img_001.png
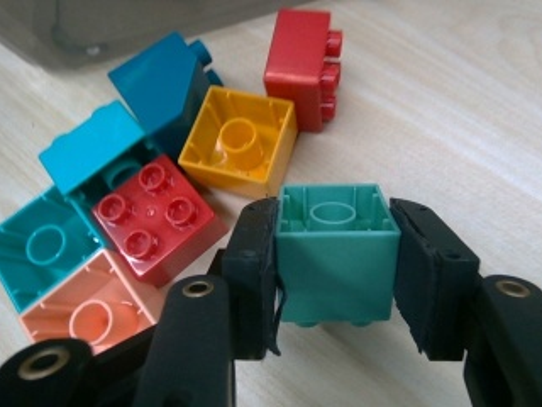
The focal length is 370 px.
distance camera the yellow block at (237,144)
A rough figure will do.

14 centimetres

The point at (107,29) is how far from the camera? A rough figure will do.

15 centimetres

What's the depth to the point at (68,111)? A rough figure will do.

17 centimetres

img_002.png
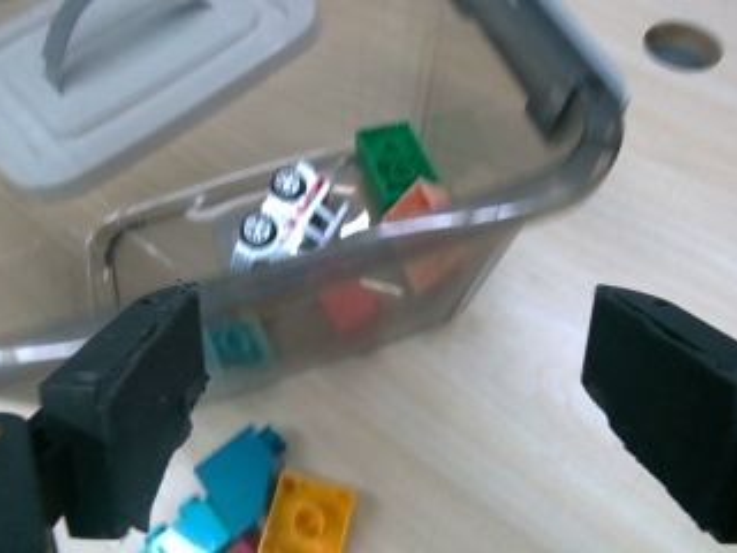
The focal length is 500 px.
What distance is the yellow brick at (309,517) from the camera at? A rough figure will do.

20 centimetres

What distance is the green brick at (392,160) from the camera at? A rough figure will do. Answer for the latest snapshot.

27 centimetres

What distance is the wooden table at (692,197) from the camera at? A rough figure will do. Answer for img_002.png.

29 centimetres

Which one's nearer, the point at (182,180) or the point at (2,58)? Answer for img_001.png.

The point at (182,180)

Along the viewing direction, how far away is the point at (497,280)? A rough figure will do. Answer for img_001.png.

7 centimetres

